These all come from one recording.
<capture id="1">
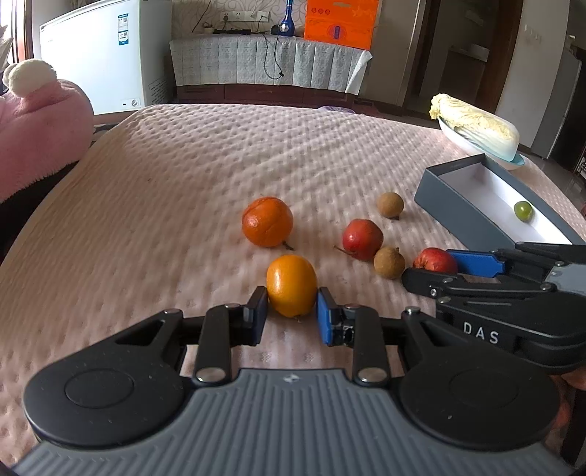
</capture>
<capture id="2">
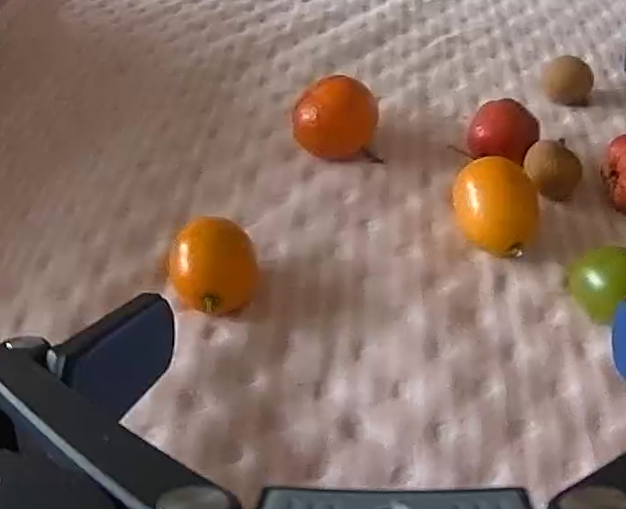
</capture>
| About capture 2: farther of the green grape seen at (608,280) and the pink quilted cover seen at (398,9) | pink quilted cover |
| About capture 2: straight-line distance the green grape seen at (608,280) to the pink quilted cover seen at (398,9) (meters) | 0.254 |
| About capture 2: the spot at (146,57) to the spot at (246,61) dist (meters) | 0.062 |
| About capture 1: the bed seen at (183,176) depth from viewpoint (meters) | 0.264 |
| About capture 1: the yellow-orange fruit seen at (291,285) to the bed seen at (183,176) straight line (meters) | 0.183 |
